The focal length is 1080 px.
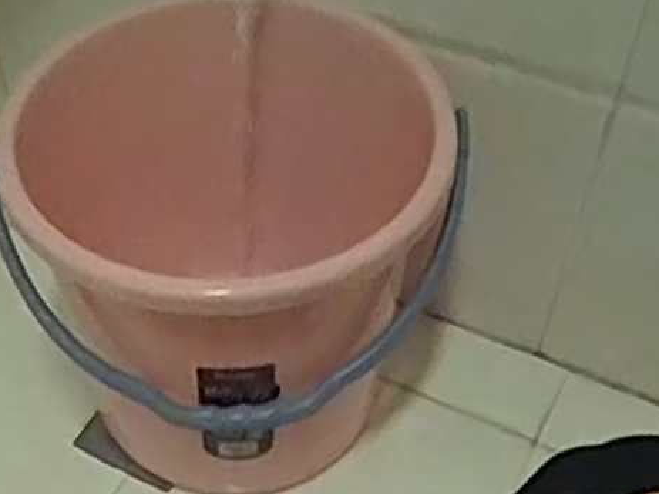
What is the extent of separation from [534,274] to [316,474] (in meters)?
0.239

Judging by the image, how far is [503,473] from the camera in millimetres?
877

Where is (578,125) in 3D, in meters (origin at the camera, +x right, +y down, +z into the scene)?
(0.169, -0.081, 0.784)

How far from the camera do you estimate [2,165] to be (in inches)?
28.21

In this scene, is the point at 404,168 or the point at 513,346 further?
the point at 513,346

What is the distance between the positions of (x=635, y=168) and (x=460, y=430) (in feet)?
0.823

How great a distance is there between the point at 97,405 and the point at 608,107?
1.494ft

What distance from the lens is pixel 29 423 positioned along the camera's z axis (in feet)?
2.917

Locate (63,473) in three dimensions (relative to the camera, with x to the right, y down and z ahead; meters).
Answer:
(-0.223, 0.190, 0.884)

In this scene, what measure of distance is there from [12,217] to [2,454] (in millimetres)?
278

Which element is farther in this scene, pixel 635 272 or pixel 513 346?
pixel 513 346

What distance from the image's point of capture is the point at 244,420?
74.7 cm

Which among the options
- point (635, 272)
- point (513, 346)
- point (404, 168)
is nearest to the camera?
point (404, 168)

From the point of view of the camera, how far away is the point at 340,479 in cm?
87.2

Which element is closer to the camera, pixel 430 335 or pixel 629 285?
pixel 629 285

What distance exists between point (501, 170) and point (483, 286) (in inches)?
4.85

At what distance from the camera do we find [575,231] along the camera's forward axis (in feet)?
2.810

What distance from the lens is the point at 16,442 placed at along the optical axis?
2.905ft

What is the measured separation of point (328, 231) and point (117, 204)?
0.540ft

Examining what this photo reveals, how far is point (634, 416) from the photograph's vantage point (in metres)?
0.931

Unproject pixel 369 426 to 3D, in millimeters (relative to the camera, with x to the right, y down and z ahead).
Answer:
(32, 146, 881)

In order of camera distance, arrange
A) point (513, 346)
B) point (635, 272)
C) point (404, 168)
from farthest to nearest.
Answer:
point (513, 346)
point (635, 272)
point (404, 168)

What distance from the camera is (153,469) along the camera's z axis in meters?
0.882
